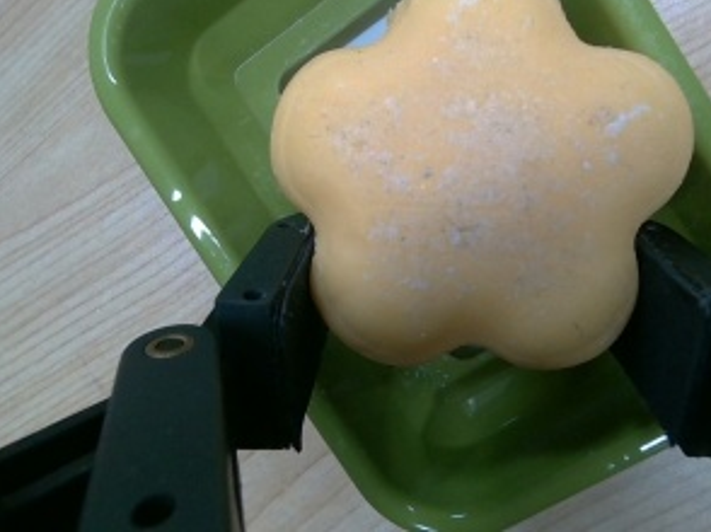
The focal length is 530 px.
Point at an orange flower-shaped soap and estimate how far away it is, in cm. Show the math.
Pixel: (484, 139)
Endpoints: (310, 63), (632, 299)
Span in the image = √((632 − 310)² + (299 − 63)²) = 399 px
True span ≈ 5.8 cm
Distance = focal length × true span / span in the image = 530 × 5.8 / 399 = 7.7 cm
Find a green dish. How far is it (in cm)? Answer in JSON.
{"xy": [470, 441], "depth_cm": 12.2}
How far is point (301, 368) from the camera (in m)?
0.077
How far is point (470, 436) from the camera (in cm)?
12.3
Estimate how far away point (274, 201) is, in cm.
10.9
